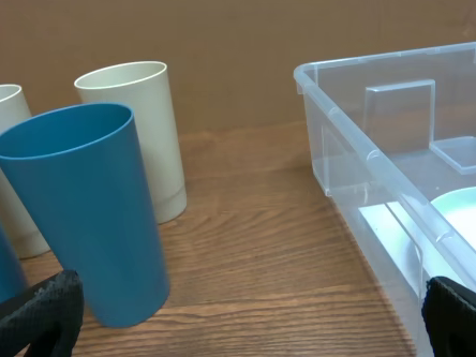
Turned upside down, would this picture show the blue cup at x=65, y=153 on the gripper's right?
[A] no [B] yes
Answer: B
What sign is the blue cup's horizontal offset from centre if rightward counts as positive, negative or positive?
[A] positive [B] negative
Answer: B
